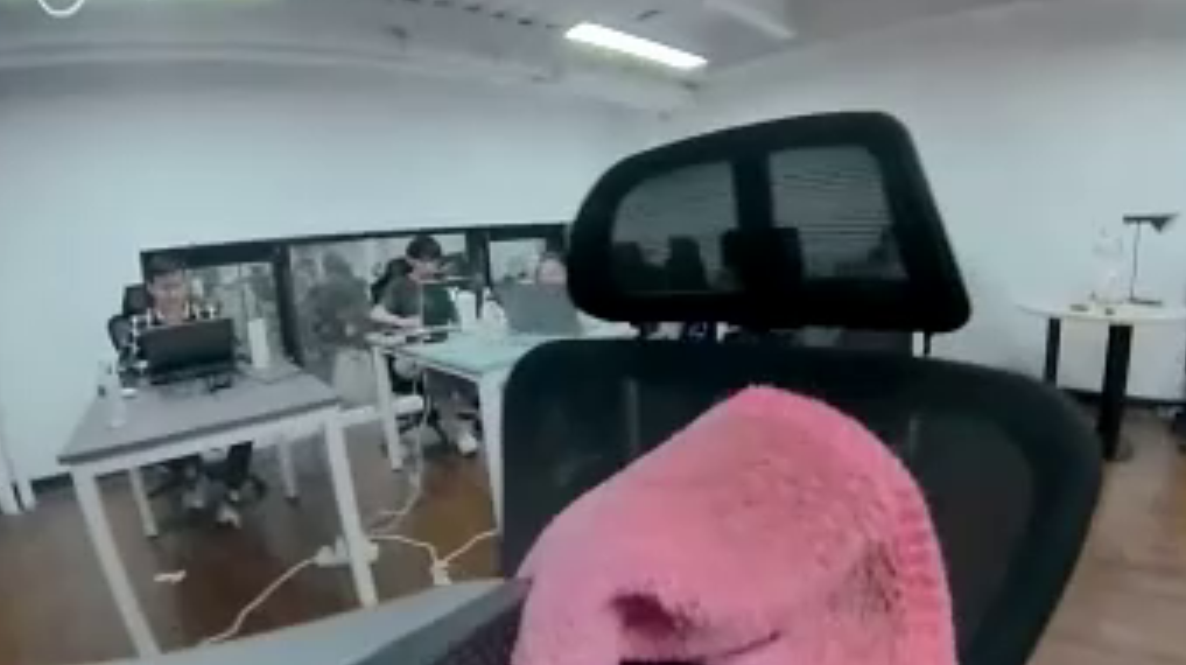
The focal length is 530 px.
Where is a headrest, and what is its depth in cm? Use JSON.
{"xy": [806, 218], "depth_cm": 38.1}
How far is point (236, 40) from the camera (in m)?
2.489
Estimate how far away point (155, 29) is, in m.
2.209
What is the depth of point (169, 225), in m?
2.817
